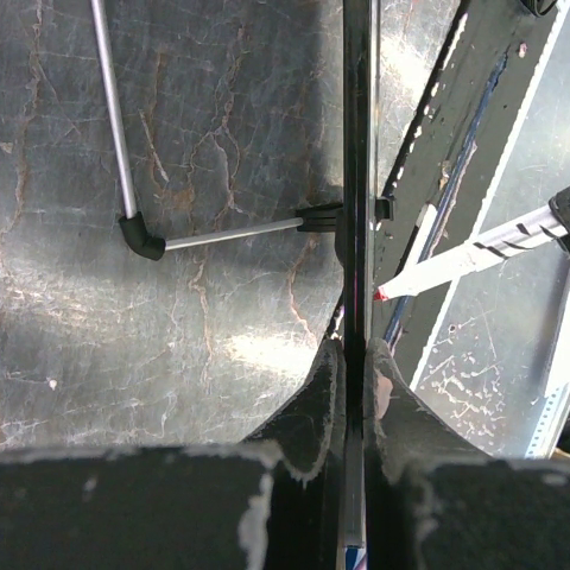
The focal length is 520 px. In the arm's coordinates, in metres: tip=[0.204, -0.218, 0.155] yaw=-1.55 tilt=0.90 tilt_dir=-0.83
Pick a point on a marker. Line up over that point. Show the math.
Marker: pixel (534, 228)
Spot straight below the gripper: (148, 251)
Offset right in the image ~ 0.041 m
Offset up in the image ~ 0.034 m
Image right, in the arm's axes = (cos(yaw), sin(yaw)) = (cos(-1.55), sin(-1.55)) = (0.021, -1.000)
Image up, in the arm's axes = (-sin(yaw), cos(yaw)) = (1.000, 0.021)
Move = offset right * image right + offset up * image up = 0.041 * (0.021, -1.000) + 0.034 * (1.000, 0.021) = (0.035, -0.040) m
Goal = tip + move = (0.204, -0.218) + (0.035, -0.040) = (0.239, -0.258) m
Length of the move = sqrt(0.035**2 + (-0.040)**2) = 0.053 m
Already lined up (within 0.02 m)? 0.053 >= 0.02, so no
